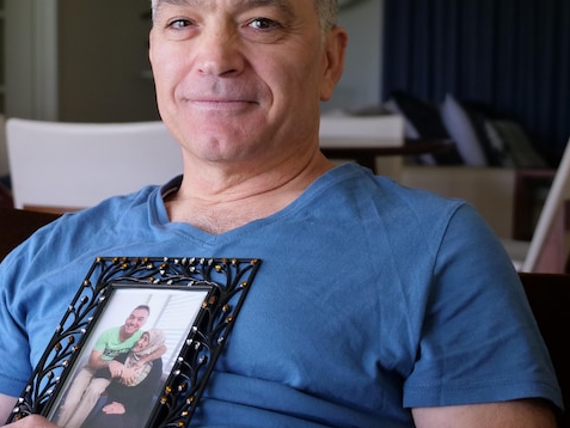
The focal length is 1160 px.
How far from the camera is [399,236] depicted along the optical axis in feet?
3.77

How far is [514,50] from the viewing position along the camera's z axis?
829 cm

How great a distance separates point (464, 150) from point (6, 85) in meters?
2.55

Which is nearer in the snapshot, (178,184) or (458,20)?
(178,184)

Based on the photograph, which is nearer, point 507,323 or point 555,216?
point 507,323

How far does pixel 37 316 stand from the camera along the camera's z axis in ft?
4.21

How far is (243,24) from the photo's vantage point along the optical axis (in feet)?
4.19

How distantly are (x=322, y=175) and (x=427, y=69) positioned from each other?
735 centimetres

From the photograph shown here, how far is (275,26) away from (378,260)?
1.00 feet

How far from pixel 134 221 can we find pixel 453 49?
24.2ft

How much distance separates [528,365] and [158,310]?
0.36m

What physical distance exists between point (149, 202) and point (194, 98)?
0.13 meters

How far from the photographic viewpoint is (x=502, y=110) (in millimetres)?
8375

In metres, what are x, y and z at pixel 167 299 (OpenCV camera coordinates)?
(-0.12, 0.09, 1.16)

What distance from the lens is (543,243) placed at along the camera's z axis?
3.08 m

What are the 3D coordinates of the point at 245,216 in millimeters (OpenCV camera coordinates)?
(-44, 3, 1286)

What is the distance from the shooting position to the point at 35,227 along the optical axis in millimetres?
1457

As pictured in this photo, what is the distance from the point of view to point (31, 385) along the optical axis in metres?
1.21

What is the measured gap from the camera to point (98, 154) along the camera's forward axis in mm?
2575

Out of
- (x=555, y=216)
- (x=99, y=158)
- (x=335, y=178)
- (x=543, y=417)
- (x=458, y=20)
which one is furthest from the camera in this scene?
(x=458, y=20)

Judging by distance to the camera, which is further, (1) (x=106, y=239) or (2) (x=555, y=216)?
(2) (x=555, y=216)

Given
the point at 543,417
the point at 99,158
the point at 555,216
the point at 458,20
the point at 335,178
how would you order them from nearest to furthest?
the point at 543,417
the point at 335,178
the point at 99,158
the point at 555,216
the point at 458,20

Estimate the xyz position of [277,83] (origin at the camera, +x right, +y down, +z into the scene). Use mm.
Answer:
(-8, -145, 1285)
